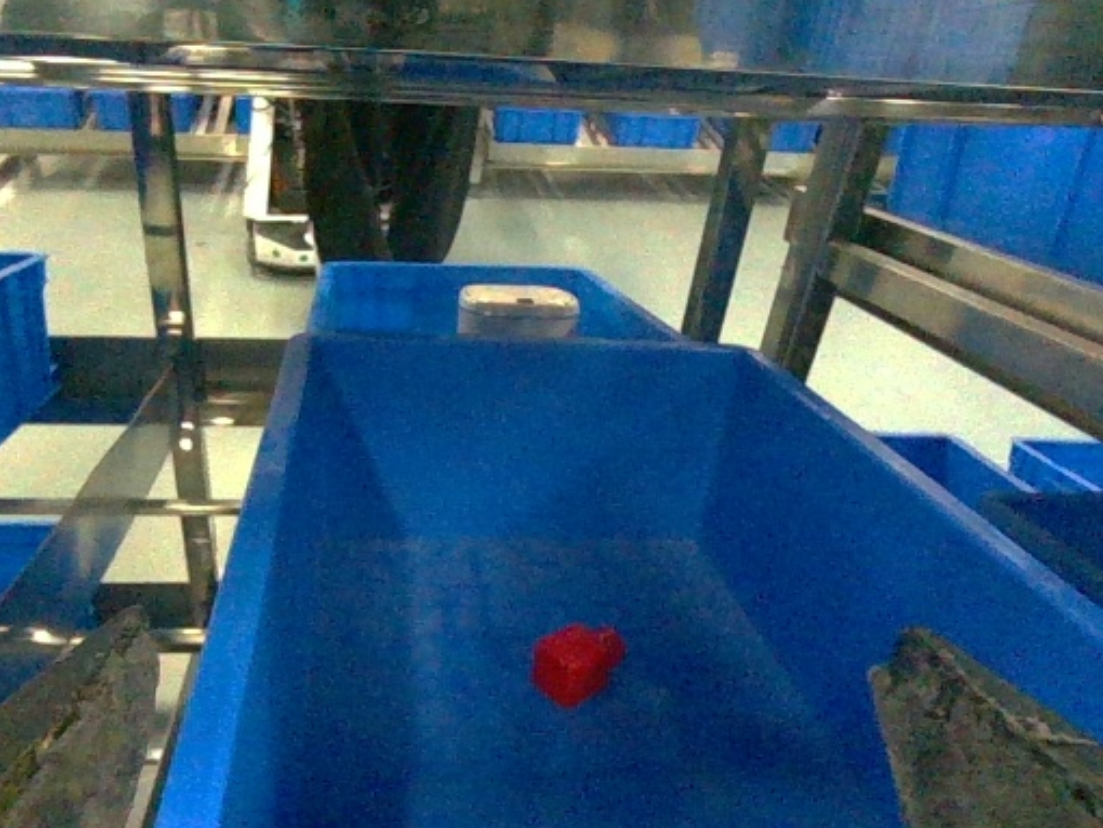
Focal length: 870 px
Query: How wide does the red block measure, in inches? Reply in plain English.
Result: 2.1 inches, roughly.
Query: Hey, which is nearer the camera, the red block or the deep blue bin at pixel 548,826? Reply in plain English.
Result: Should be the deep blue bin.
